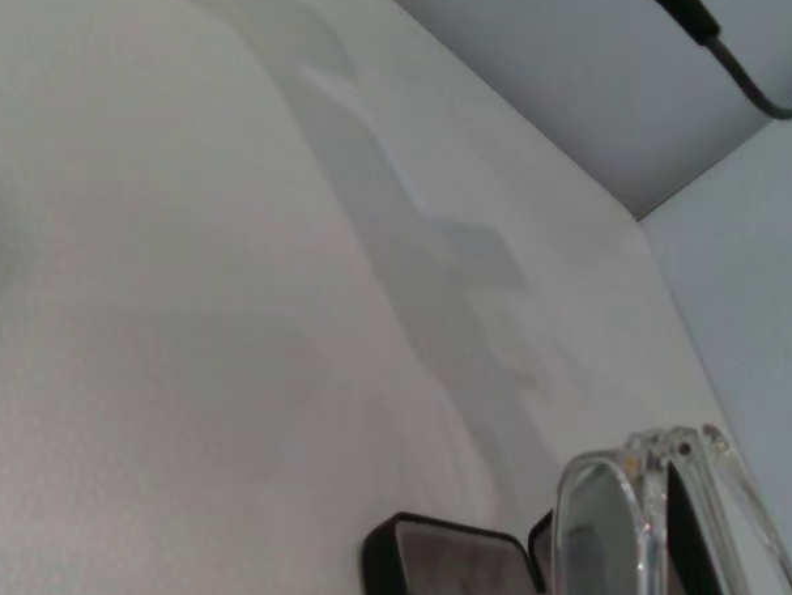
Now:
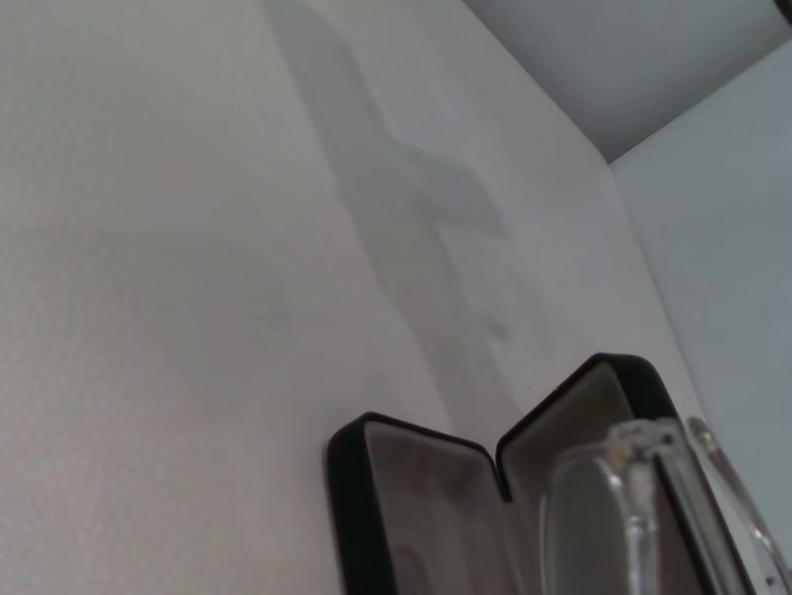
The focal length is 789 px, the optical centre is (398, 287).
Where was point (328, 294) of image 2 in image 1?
[358, 393]
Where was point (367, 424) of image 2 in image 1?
[399, 524]
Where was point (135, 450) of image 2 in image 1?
[179, 571]
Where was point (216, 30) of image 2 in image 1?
[244, 149]
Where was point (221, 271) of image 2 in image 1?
[255, 384]
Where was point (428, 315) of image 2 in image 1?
[457, 402]
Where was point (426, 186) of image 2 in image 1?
[451, 270]
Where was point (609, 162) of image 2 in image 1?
[638, 220]
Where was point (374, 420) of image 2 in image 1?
[405, 520]
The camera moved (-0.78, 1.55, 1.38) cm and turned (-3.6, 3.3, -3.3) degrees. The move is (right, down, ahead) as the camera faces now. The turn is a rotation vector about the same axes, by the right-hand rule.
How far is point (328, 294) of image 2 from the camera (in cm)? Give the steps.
In image 1: (358, 393)
Lens distortion: small
With the camera's turn undone = (358, 393) rotated by (3.6, -3.3, 3.3) degrees = (308, 340)
Disparity in y = 340 - 294 = 46 px
Pixels from centre = 340 - 287 = 53 px
Depth = (focal length · move down - pixels from centre · move ahead) / disparity = (789 · 1.55 - 53 · 1.38) / 46 = (1222.95 - 73.14) / 46 = 1149.81 / 46 = 25.0 cm
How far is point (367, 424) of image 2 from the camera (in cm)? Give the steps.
In image 1: (399, 524)
Lens distortion: small
With the camera's turn undone = (399, 524) rotated by (3.6, -3.3, 3.3) degrees = (342, 470)
Disparity in y = 470 - 424 = 46 px
Pixels from centre = 470 - 287 = 183 px
Depth = (focal length · move down - pixels from centre · move ahead) / disparity = (789 · 1.55 - 183 · 1.38) / 46 = (1222.95 - 252.54) / 46 = 970.41 / 46 = 21.1 cm
